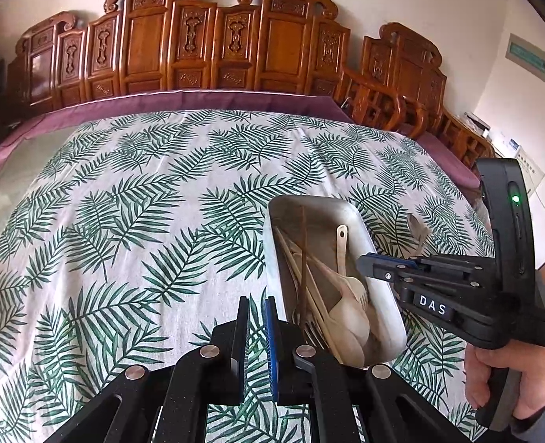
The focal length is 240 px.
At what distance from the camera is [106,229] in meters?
0.279

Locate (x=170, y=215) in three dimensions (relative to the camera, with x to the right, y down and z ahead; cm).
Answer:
(-14.0, -0.9, 31.5)

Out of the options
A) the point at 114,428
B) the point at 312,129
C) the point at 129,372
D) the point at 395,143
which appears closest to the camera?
the point at 114,428

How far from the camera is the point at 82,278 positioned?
0.223 meters

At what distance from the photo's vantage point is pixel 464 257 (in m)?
0.170

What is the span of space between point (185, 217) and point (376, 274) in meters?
0.249

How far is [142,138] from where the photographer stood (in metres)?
0.449

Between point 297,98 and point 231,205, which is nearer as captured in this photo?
point 231,205

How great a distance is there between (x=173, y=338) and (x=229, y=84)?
1.214 meters

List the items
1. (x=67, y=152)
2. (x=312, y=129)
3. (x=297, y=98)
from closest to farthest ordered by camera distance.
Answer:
(x=67, y=152) < (x=312, y=129) < (x=297, y=98)

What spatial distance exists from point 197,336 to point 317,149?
0.443 m

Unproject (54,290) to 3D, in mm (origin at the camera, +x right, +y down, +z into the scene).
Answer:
(-270, 78, 200)

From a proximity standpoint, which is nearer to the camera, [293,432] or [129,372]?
[129,372]

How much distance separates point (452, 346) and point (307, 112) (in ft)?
3.226

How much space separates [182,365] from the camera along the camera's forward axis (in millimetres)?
66

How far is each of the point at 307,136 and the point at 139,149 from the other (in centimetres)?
37.3

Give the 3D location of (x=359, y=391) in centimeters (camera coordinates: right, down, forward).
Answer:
(3.0, 5.5, 6.2)

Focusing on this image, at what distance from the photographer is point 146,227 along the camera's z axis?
294 millimetres

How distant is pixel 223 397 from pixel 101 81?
1462 millimetres

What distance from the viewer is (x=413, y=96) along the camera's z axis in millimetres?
1228

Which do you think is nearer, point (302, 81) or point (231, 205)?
point (231, 205)

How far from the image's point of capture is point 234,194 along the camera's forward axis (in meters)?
0.367

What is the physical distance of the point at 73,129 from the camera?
468mm
